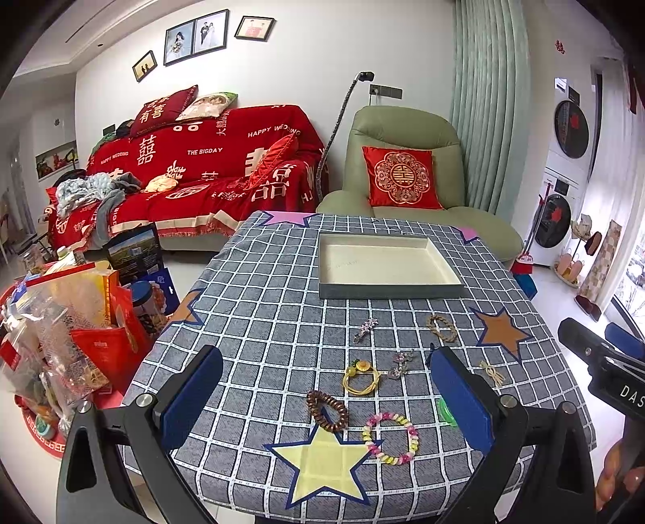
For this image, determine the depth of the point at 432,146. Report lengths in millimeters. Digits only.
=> 1264
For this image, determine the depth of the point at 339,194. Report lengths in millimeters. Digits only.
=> 1088
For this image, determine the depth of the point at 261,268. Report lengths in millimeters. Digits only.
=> 506
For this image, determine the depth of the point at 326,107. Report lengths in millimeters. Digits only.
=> 1557
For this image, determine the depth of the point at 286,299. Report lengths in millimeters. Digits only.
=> 428
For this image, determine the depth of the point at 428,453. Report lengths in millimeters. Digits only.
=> 213
